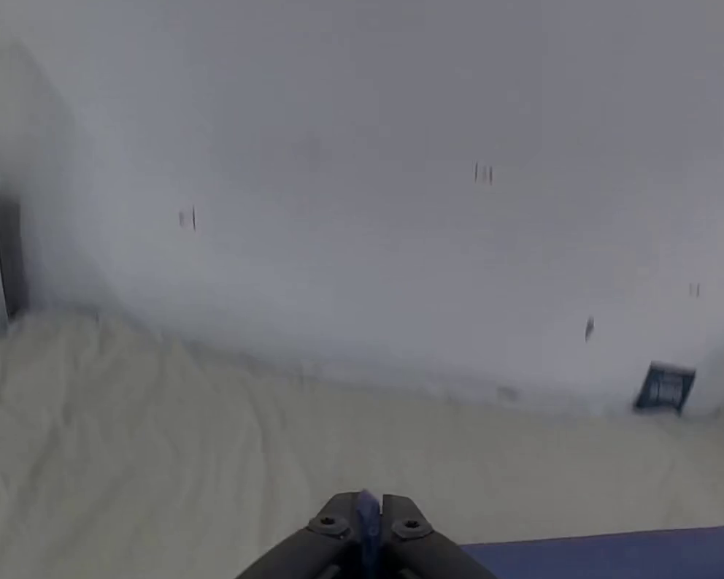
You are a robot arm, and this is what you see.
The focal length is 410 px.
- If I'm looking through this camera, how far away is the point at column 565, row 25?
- around 69 cm
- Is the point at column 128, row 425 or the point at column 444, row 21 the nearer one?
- the point at column 128, row 425
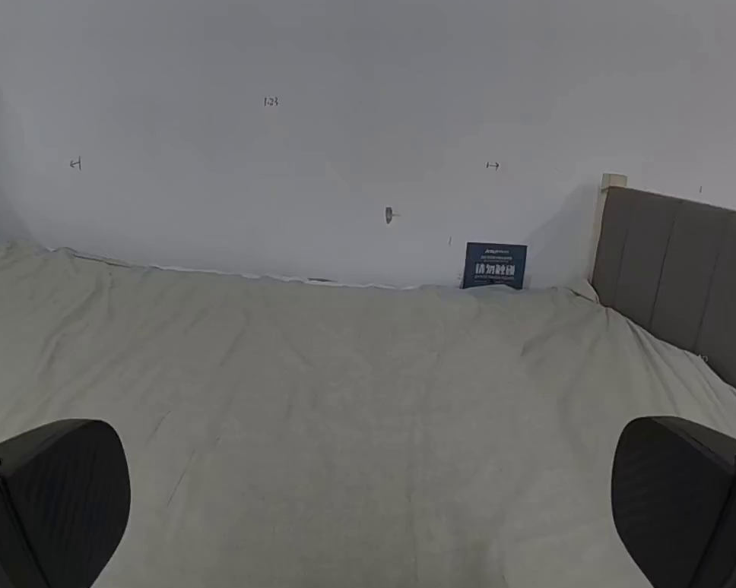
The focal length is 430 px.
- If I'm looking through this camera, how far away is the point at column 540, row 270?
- around 119 cm
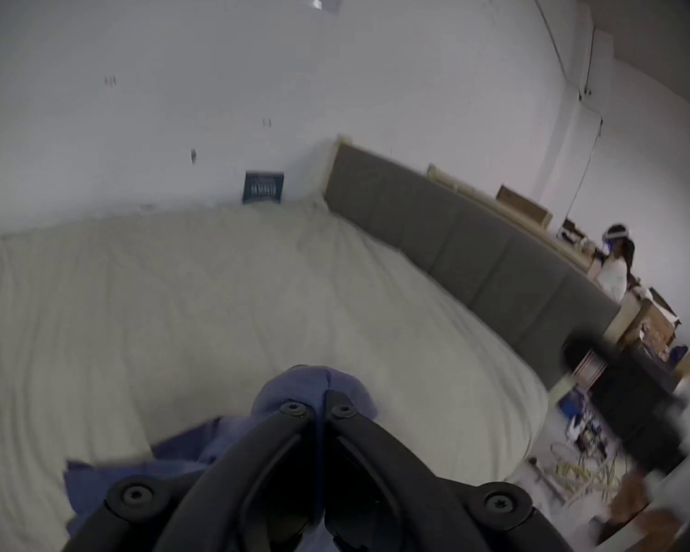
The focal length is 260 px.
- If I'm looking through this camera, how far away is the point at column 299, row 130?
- around 98 cm
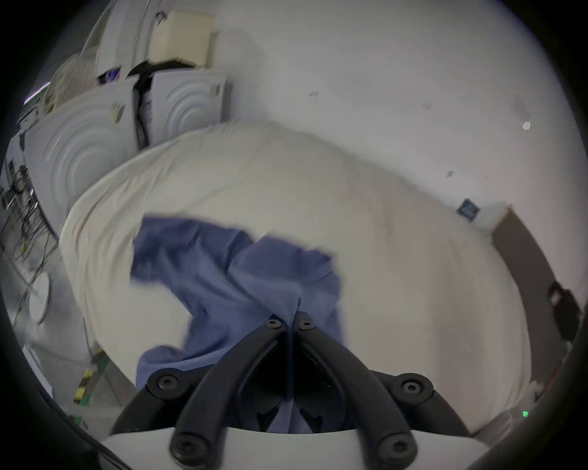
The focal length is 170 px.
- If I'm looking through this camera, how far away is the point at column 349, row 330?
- around 23 cm
